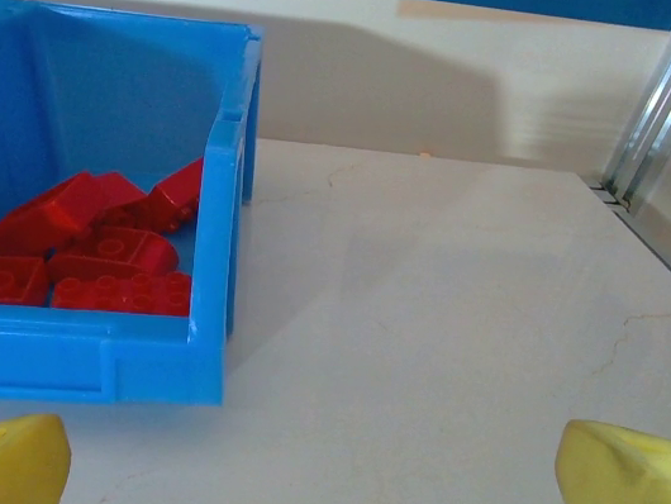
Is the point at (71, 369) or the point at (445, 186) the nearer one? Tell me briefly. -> The point at (71, 369) is the nearer one.
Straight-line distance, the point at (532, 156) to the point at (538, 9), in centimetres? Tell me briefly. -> Around 14.0 cm.
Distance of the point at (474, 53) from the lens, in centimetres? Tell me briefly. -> Estimated at 46.8 cm.
